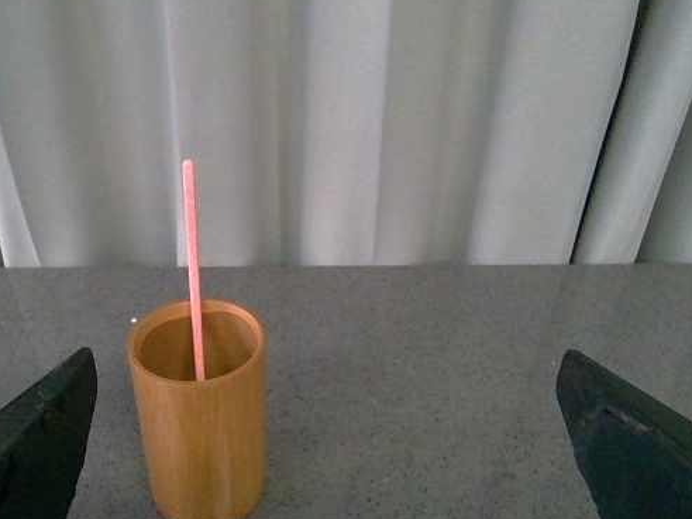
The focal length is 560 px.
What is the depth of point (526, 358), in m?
0.513
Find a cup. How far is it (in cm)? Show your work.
Position in the image: (202, 428)
Edges: (138, 415), (265, 415)
Apparent size = 265 − 138 = 127 px
Physical size ≈ 7.7 cm
Depth = focal length × physical size ÷ apparent size = 560 × 7.7 ÷ 127 = 34.0 cm
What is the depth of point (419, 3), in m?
0.508
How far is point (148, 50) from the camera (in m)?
0.556
